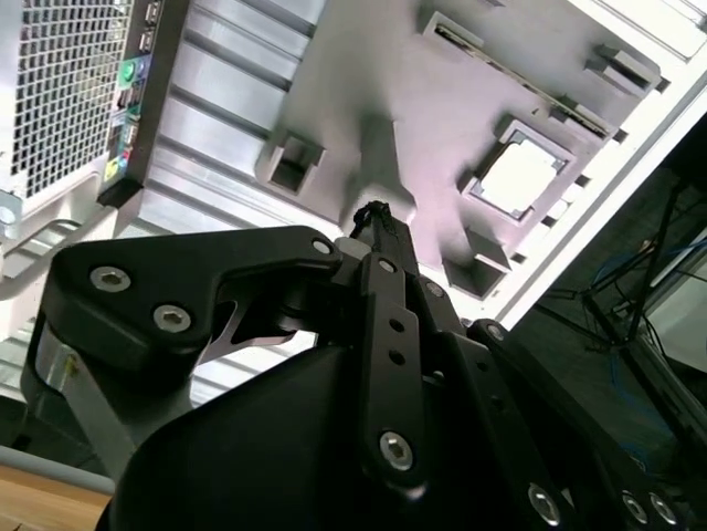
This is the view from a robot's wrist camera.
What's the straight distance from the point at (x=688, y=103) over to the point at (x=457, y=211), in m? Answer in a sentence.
Going straight from the point at (x=688, y=103) to the point at (x=457, y=211) covers 0.176 m.
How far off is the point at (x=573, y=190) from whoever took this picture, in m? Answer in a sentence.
The point at (x=573, y=190) lies at roughly 0.343 m from the camera.
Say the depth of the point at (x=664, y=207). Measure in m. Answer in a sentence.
Measured from the camera, the point at (x=664, y=207) is 1.231 m away.
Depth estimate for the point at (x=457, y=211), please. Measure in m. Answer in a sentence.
The camera is separated from the point at (x=457, y=211) by 0.350 m.
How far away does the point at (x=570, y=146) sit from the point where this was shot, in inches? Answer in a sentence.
The depth of the point at (x=570, y=146) is 12.5 in.
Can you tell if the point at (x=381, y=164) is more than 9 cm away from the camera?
yep
